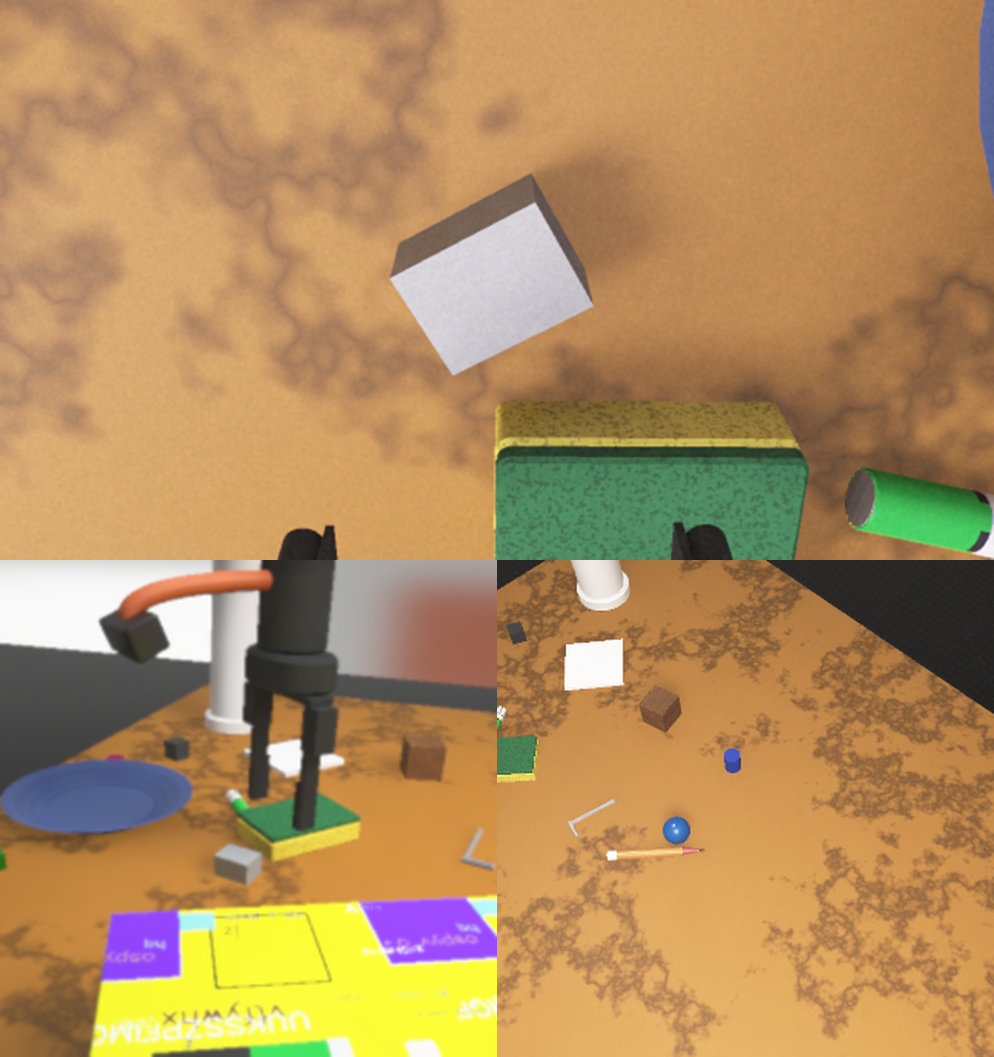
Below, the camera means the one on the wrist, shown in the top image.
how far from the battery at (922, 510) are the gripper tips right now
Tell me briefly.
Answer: Measured from the fingertips, the battery at (922, 510) is 10.2 centimetres away.
